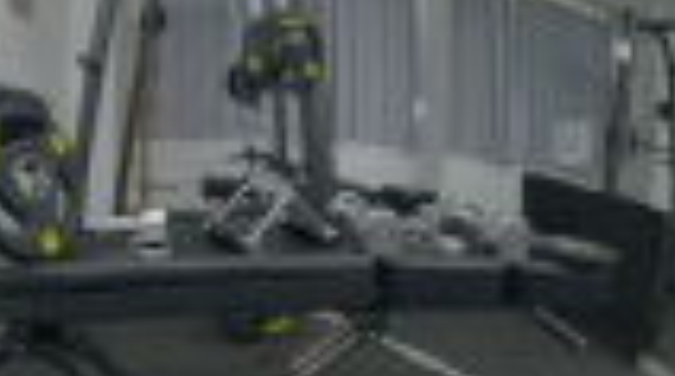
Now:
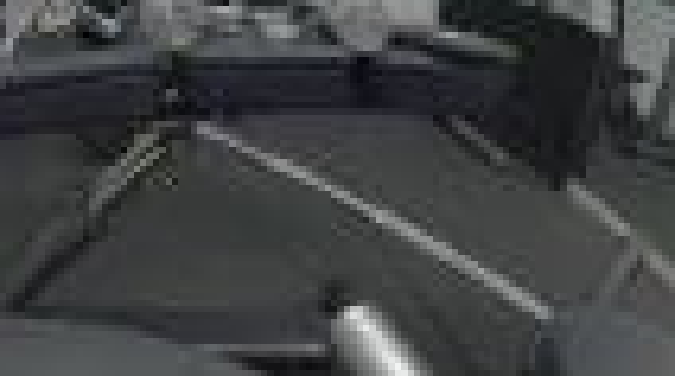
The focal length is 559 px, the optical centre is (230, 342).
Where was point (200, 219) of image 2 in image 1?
out of view
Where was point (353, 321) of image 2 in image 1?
out of view
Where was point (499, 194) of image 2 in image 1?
[584, 375]
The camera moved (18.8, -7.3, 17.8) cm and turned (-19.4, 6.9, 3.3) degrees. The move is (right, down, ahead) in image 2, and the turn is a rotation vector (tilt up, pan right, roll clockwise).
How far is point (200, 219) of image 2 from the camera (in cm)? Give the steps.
Match in image 1: out of view, so can't triangulate
Depth ~ 151.3 cm
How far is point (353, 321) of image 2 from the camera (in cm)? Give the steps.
Match in image 1: out of view, so can't triangulate
Depth ~ 38.2 cm
